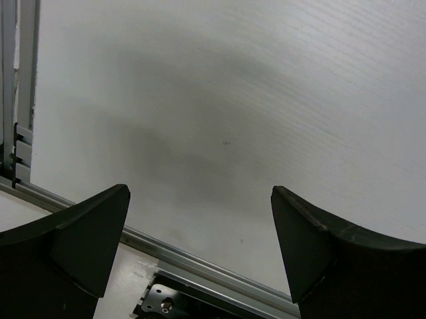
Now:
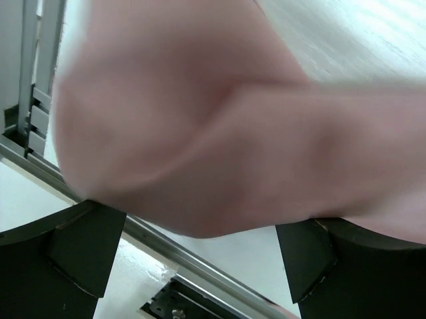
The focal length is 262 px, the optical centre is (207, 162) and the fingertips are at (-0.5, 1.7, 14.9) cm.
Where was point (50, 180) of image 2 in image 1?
[39, 203]
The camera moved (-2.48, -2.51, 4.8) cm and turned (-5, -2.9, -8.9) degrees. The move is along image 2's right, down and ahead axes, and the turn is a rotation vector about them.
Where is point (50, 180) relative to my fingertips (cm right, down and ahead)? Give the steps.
Same point in image 1: (39, 203)
Lens distortion: small
Corrected for the turn = (39, 203) rotated by (5, 2.9, 8.9) degrees = (56, 155)
Parallax in y = 155 − 180 = -25 px
Pixels from centre = 155 − 162 = -7 px
Depth = (focal length × move down − pixels from centre × move ahead) ÷ parallax = (262 × (-2.51) − (-7) × 4.8) ÷ (-25) = (-657.62 − (-33.6)) ÷ (-25) = -624.02 ÷ (-25) = 25.0 cm
Right of the camera ≈ -15.2 cm
Down from the camera ≈ 1.8 cm
From the fingertips = (right, down, depth) − fingertips = (-15.2, 1.8, 25.0) − (-0.5, 1.7, 14.9) = (-14.7, 0.1, 10.1) cm
Would the fingertips close on that exact spot? no
